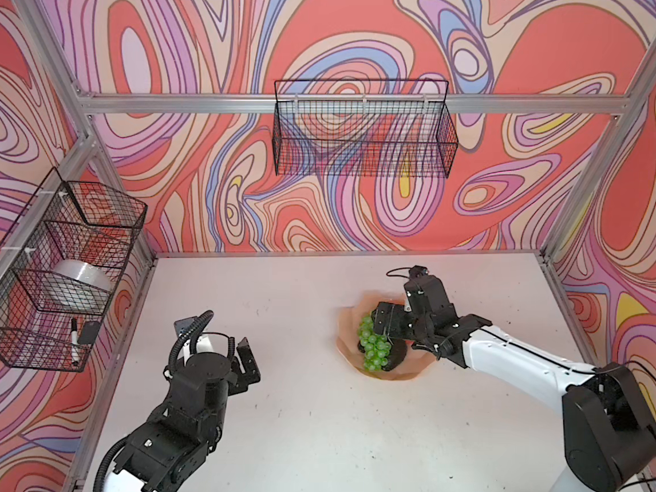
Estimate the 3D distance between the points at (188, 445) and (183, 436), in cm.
3.6
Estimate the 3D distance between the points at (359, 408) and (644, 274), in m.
0.676
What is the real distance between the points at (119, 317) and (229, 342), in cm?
64.9
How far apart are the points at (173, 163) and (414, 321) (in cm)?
71.9
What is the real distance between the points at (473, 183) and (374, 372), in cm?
57.3
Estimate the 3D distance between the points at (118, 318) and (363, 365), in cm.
66.1
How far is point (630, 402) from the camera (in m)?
0.485
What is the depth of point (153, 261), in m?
1.241
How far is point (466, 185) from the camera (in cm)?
112.2
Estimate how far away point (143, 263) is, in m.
1.251
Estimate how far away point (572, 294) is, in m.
1.189
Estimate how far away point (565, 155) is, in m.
1.050
